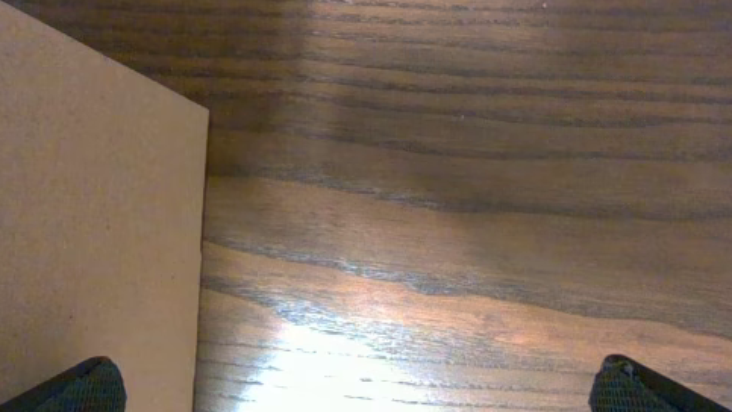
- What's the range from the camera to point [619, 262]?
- Roughly 14.9 cm.
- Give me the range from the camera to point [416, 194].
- Roughly 15.3 cm.
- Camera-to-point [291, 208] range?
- Roughly 15.5 cm.
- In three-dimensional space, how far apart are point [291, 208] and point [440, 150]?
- Roughly 5.0 cm.
